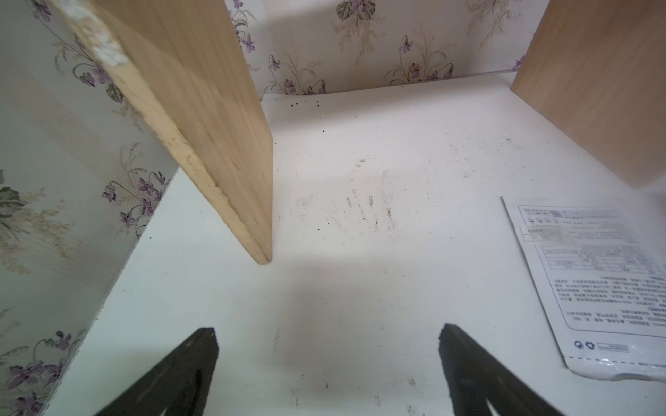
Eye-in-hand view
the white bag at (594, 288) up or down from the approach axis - down
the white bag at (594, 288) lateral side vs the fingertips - right
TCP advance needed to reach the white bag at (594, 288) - 7 cm
